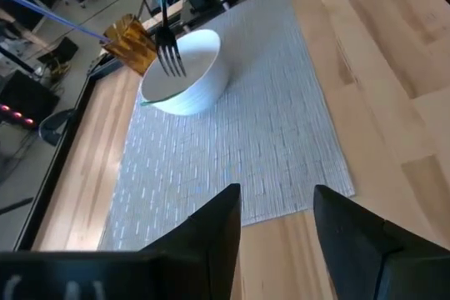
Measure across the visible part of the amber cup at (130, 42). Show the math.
Physical span ~ 8.1 cm
Opposite edges: (119, 59), (142, 27)
Apparent span = sqrt((142 - 119)**2 + (59 - 27)**2) = 39 px
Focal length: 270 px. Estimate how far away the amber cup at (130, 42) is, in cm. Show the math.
Distance from the camera = focal length * physical span / apparent span = 270 * 8.1 / 39 = 56.1 cm
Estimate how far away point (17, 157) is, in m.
2.816
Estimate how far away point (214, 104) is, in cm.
46.0
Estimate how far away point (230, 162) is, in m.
0.375
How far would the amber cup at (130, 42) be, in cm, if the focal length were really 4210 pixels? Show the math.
Distance from the camera = focal length * physical span / apparent span = 4210 * 8.1 / 39 = 874.4 cm
